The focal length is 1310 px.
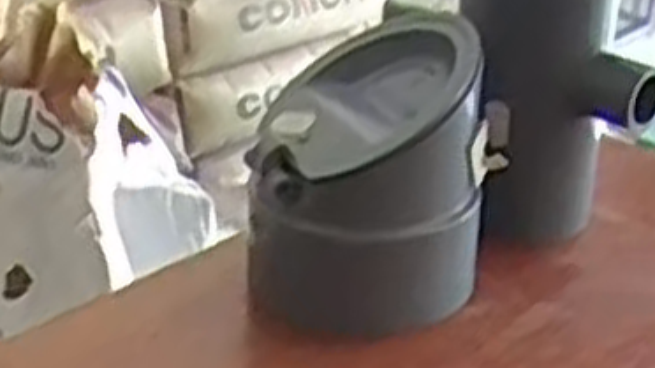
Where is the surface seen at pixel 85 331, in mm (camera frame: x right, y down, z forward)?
(-92, 57, 515)

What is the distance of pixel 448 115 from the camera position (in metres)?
0.51

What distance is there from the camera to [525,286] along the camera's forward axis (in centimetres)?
56.1

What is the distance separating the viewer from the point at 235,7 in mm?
1535

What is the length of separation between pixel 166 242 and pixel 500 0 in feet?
1.26

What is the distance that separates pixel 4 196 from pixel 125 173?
0.08m

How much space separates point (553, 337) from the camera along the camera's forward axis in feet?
1.71

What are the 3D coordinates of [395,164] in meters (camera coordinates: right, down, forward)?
(0.026, -0.007, 0.507)

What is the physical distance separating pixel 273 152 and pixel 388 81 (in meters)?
0.06

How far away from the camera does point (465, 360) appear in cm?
50.2

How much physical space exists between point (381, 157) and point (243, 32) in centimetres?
106.3

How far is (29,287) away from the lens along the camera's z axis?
85.5cm

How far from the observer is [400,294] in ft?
1.72

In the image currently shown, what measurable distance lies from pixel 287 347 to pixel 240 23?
3.452 feet

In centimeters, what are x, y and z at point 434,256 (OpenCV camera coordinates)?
(4.3, 2.9, 52.8)

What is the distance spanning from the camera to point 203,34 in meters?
1.52

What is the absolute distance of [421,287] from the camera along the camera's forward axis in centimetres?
52.8

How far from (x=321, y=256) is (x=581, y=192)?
0.15 metres
